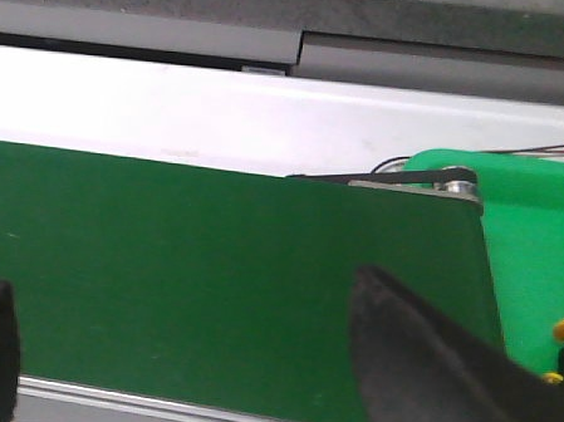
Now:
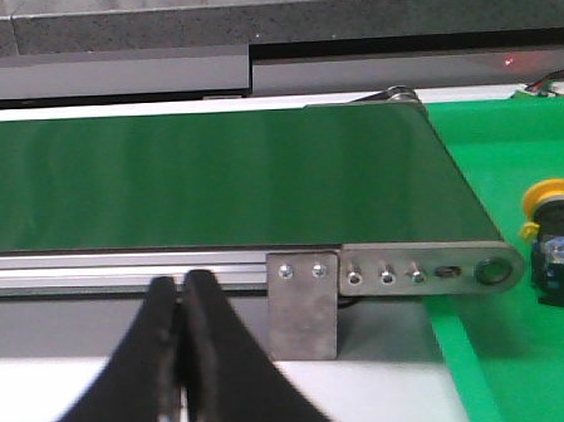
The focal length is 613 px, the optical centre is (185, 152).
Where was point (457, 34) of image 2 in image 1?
[545, 53]
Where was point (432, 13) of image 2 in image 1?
[524, 32]
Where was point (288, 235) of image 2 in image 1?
[304, 404]
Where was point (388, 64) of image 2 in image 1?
[457, 70]
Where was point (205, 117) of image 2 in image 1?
[240, 175]
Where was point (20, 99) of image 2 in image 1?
[43, 37]
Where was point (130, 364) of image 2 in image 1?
on the gripper
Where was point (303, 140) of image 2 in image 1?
[340, 240]
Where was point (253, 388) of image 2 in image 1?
on the gripper
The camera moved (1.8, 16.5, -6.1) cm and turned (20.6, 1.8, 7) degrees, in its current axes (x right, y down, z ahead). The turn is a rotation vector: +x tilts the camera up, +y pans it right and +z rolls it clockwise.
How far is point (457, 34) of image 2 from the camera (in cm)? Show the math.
Match in image 1: (545, 53)
Lens distortion: small
With the camera's turn undone = (545, 53) rotated by (-20.6, -1.8, -7) degrees = (517, 234)
Disparity in y = 234 - 34 = 200 px
Pixels from centre = 234 - 152 = 82 px
Depth = (focal length * move down - pixels from centre * move ahead) / disparity = (613 * 16.5 - 82 * (-6.1)) / 200 = (10114.5 - (-500.2)) / 200 = 10614.7 / 200 = 53.1 cm
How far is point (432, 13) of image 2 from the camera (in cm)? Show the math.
Match in image 1: (524, 32)
Lens distortion: small
With the camera's turn undone = (524, 32) rotated by (-20.6, -1.8, -7) degrees = (491, 216)
Disparity in y = 216 - 13 = 203 px
Pixels from centre = 216 - 152 = 64 px
Depth = (focal length * move down - pixels from centre * move ahead) / disparity = (613 * 16.5 - 64 * (-6.1)) / 203 = (10114.5 - (-390.4)) / 203 = 10504.9 / 203 = 51.7 cm
